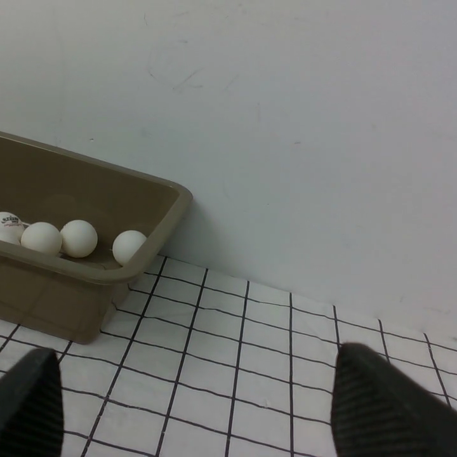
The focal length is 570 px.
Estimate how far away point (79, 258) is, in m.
0.61
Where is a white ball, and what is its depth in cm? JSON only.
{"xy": [42, 235], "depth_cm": 57.3}
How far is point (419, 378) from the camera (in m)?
0.55
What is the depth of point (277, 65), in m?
0.55
